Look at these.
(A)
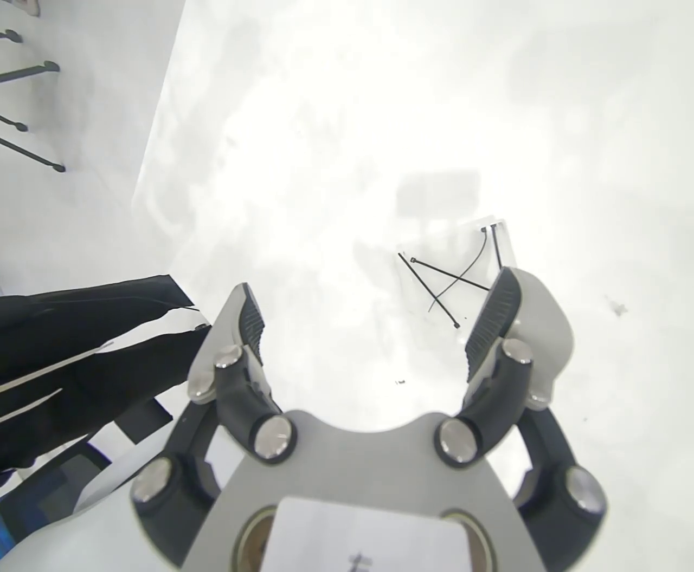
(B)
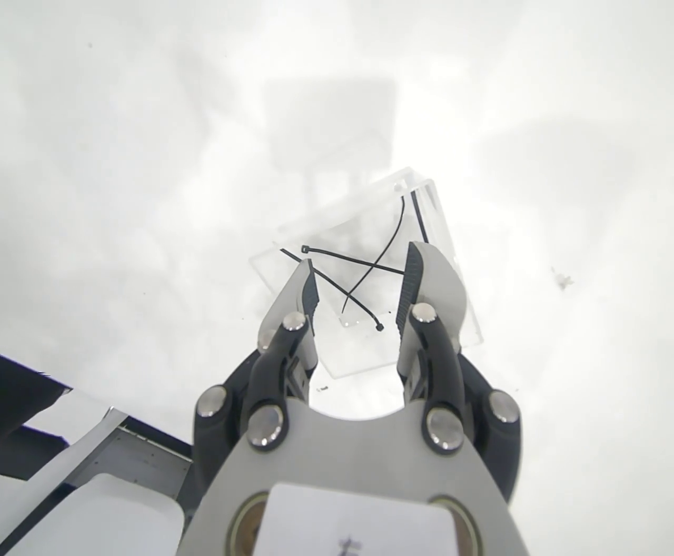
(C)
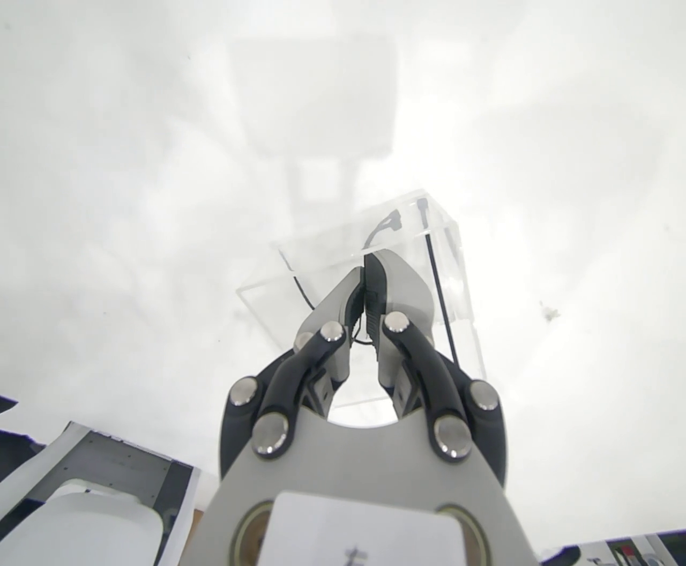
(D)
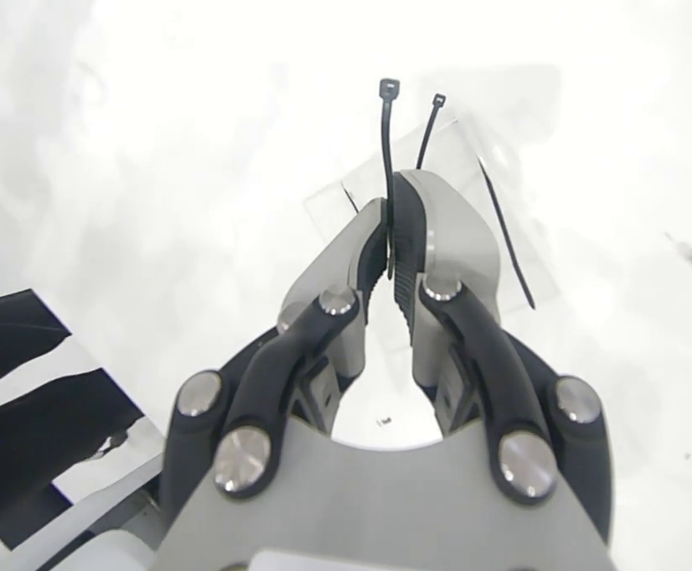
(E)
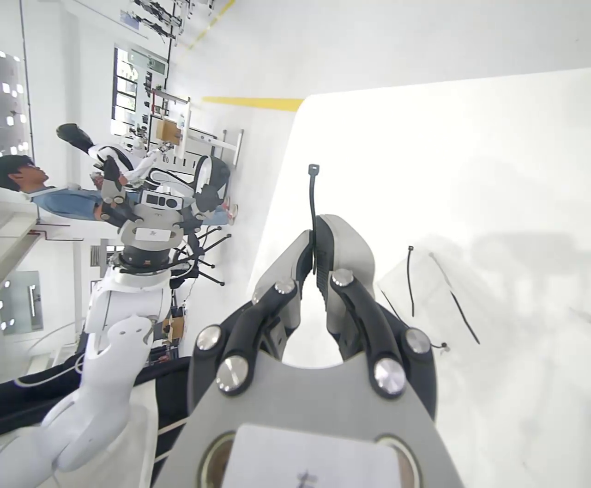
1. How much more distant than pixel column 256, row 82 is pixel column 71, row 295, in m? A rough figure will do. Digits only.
2.34
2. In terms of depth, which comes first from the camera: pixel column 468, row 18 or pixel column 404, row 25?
pixel column 468, row 18
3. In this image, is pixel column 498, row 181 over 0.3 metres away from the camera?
No
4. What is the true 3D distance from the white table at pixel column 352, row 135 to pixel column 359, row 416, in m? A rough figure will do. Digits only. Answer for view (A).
0.33
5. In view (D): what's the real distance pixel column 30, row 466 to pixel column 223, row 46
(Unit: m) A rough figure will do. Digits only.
0.90
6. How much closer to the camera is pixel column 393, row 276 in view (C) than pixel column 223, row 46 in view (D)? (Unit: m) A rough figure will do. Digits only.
0.11
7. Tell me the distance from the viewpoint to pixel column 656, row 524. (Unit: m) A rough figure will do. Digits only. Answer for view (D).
0.22
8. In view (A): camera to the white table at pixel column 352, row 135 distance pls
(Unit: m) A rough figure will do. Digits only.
0.23
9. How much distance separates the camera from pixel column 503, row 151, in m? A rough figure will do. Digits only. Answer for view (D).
0.17
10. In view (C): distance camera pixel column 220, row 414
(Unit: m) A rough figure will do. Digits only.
0.22
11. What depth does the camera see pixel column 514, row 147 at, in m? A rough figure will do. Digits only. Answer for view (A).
0.19
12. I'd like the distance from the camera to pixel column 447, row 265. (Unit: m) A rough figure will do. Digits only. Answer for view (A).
0.23
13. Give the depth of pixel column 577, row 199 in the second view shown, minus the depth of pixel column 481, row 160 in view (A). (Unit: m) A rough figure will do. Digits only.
-0.07
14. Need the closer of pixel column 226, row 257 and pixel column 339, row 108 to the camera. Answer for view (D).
pixel column 339, row 108
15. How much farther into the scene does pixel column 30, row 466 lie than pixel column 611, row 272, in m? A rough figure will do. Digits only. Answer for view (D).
0.67
